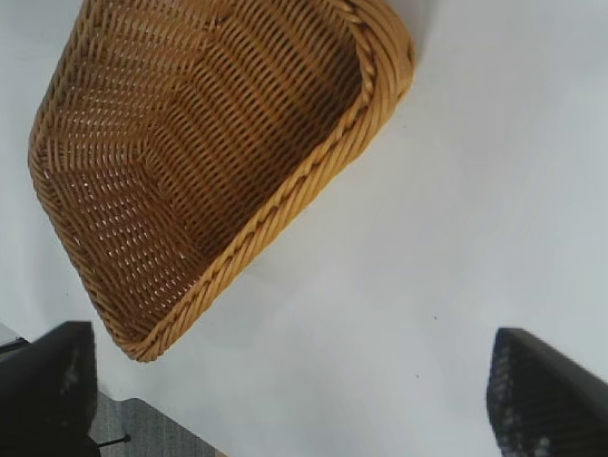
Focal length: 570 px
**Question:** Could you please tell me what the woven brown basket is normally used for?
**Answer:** It is normally used for holding or carrying things such as bread, fruit or household items.

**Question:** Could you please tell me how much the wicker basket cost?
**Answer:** I'm sorry, but the photo doesn't show what the basket cost, so I can't tell.

**Question:** Looking at this photo, what's the depth of the spot at pixel (x=394, y=65), in cm? Just the number.
**Answer:** 24.8

**Question:** Which one is more distant from the lens: the spot at pixel (x=569, y=200) or the spot at pixel (x=425, y=430)?
**Answer:** spot at pixel (x=425, y=430)

**Question:** By how much does the camera's distance to the spot at pixel (x=266, y=76) exceed its distance to the basket at (x=380, y=84), in cm? Just the number.
**Answer:** 9.7

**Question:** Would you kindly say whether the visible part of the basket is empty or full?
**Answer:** It looks empty.

**Question:** How far away does the spot at pixel (x=227, y=119) sit from the point where this was shot, in cm? Just the number.
**Answer:** 37.0

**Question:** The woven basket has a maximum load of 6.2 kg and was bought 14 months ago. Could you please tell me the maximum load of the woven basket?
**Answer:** The maximum load of the woven basket is 6.2 kg.

